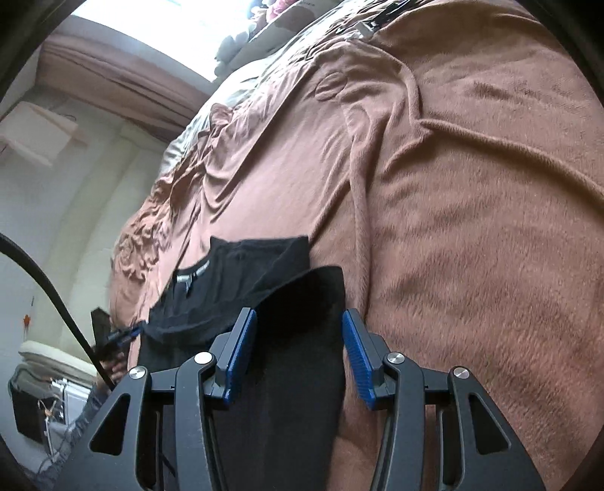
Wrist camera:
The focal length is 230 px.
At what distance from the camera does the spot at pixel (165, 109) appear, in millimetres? ~1156mm.
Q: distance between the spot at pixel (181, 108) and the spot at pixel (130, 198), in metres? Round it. ~0.68m.
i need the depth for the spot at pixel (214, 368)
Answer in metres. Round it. ~0.08m.
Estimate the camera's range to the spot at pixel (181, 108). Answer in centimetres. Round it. ~117cm.
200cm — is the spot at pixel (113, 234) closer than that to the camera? Yes.
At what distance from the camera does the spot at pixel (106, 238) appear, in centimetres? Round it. ~115cm.
